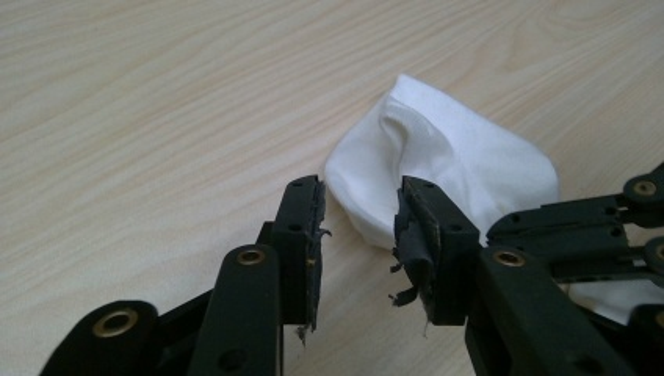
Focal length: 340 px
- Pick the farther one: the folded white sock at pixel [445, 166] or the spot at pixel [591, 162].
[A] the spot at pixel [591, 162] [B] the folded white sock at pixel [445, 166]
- A
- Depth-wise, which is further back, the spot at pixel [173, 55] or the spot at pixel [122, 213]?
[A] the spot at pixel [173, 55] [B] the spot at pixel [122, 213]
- A
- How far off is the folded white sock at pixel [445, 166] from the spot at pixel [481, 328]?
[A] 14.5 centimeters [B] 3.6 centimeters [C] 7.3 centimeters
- C
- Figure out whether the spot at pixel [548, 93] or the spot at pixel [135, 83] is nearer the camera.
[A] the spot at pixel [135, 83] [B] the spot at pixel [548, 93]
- A
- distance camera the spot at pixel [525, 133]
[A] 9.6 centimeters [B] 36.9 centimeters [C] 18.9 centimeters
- C
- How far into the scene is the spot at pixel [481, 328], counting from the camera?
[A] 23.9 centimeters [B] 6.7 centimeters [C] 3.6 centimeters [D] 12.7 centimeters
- B
